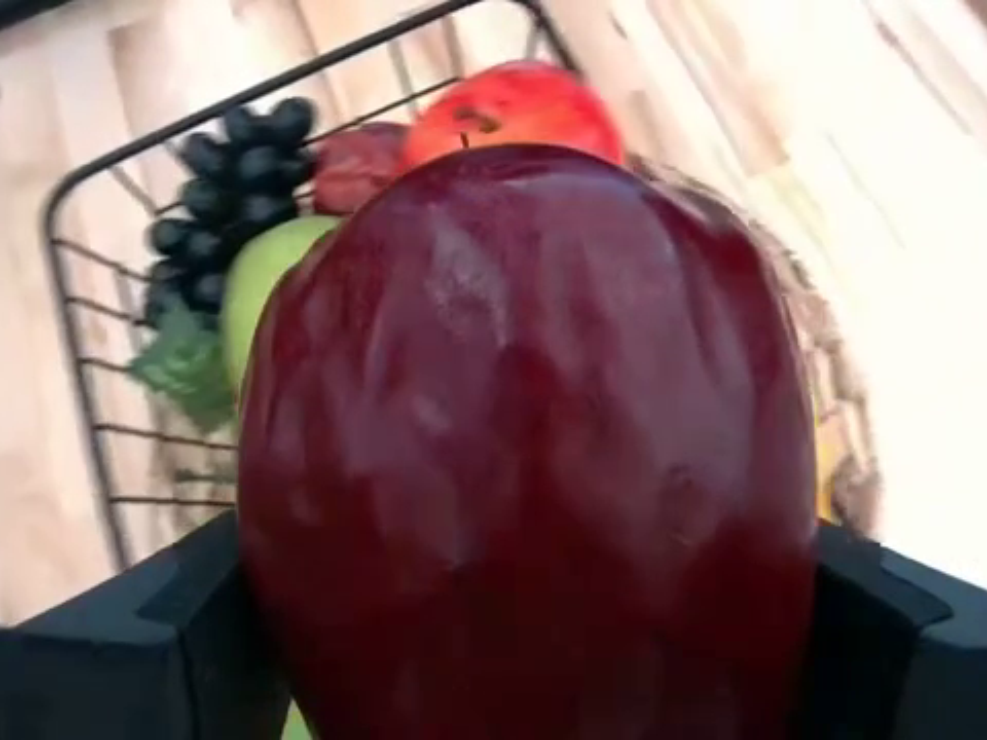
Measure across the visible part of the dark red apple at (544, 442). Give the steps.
Real size: about 5.8 cm
Endpoints: (241, 442), (811, 442)
Size in pixels = 811 - 241 = 570 px
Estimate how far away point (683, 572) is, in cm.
5.8
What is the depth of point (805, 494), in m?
0.06
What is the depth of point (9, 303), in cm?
41.8
